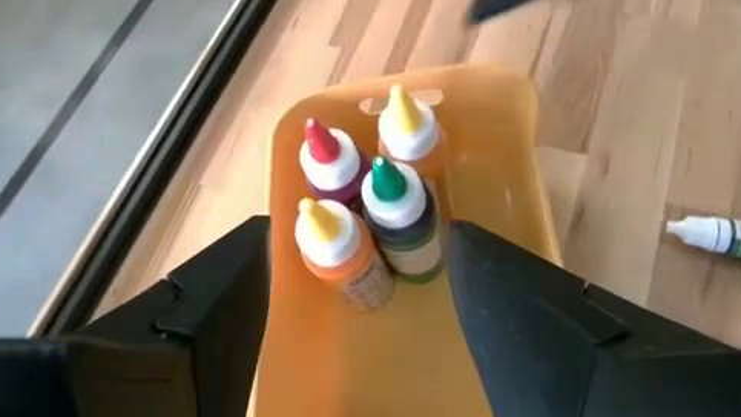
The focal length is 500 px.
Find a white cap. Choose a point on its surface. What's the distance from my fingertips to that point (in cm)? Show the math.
Where the fingertips would meet: pixel (368, 244), depth: about 11.0 cm
White cap: pixel (327, 250), depth: about 22.2 cm
Forward = object depth - fingertip depth = 22.2 - 11.0 = 11.2 cm
Right of the fingertips: about -0.8 cm
Down from the fingertips: about 2.3 cm
Total distance = sqrt(forward^2 + right^2 + down^2) = sqrt(11.2^2 + (-0.8)^2 + 2.3^2) = 11.5 cm
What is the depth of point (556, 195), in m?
0.299
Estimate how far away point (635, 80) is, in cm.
32.0
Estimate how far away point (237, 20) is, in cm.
43.5
